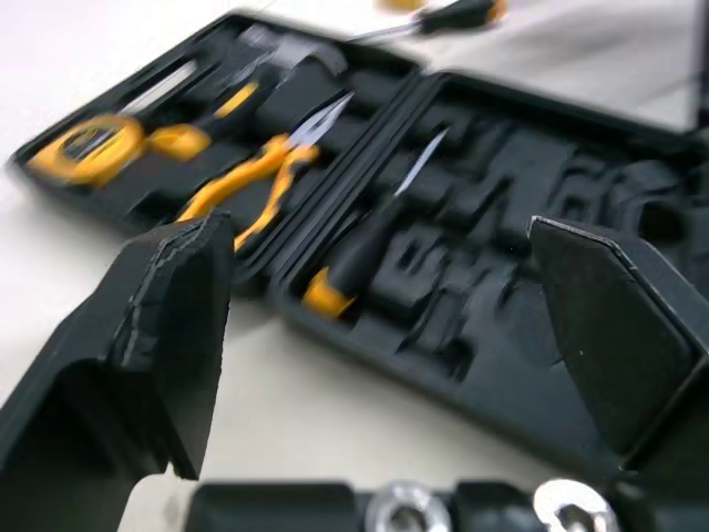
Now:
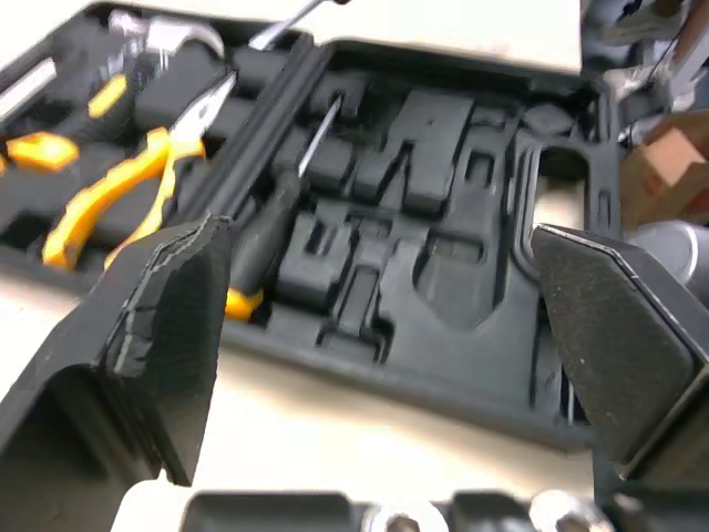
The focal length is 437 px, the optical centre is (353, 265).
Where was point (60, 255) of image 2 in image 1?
hidden
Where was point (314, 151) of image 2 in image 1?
[415, 175]
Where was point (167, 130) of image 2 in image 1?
[286, 138]
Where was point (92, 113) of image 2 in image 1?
[222, 115]
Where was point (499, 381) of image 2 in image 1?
[571, 421]
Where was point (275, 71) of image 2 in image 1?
[389, 96]
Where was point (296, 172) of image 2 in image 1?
[394, 193]
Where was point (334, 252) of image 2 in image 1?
[423, 271]
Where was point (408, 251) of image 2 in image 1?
[493, 281]
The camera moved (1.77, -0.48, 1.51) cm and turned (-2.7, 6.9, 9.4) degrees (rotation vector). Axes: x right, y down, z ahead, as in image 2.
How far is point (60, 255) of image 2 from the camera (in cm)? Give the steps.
Match in image 1: hidden, so can't triangulate
Depth ≈ 19.9 cm
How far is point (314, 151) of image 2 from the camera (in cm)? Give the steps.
Match in image 1: (415, 175)
Lens distortion: small
Without the rotation = (415, 175) rotated by (2.7, -6.9, -9.4) degrees = (345, 149)
Parallax in x = 345 − 314 = 31 px
Pixels from centre = 345 − 353 = -8 px
Depth = (focal length × move right − pixels from centre × move ahead) / parallax = (437 × 1.77 − (-8) × 1.51) / 31 = (773.49 − (-12.08)) / 31 = 785.57 / 31 = 25.3 cm
